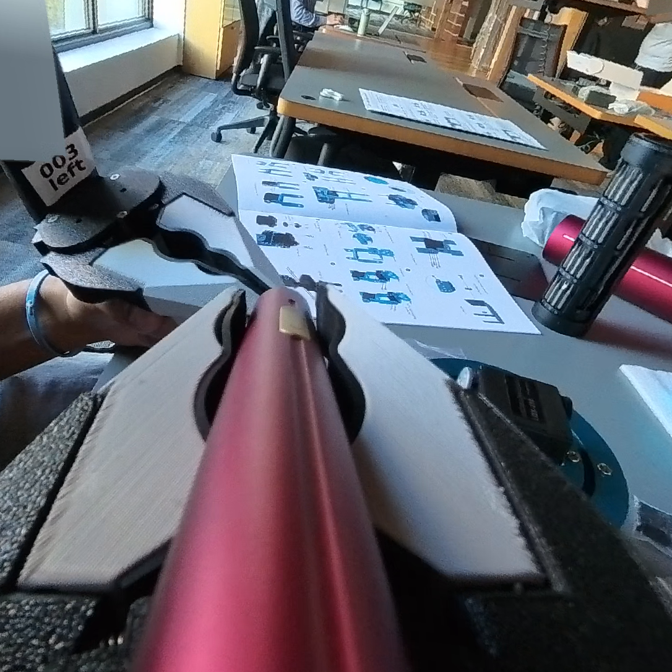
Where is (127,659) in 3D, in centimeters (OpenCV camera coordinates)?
(-2.2, 3.3, 4.9)

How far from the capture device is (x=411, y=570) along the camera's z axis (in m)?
0.066

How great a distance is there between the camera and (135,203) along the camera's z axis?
25.2cm

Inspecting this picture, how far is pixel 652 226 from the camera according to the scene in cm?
46.0

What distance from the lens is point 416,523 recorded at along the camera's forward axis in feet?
0.233

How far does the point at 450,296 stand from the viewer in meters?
0.529

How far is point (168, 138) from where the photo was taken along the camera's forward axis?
9.810 feet

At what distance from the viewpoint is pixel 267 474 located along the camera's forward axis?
0.060 m

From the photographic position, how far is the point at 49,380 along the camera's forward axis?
0.458 m

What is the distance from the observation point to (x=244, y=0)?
2.673 m
